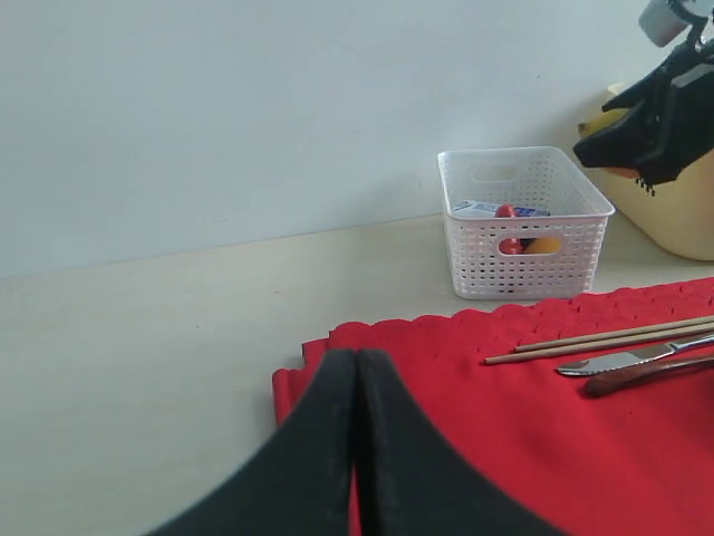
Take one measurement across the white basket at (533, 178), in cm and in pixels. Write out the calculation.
True size: about 14.4 cm
Opposite edges: (445, 227), (606, 219)
Size in pixels = sqrt((606 - 445)^2 + (227 - 219)^2) = 161 px
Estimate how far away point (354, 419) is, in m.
0.097
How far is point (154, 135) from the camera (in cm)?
63.5
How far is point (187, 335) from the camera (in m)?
0.533
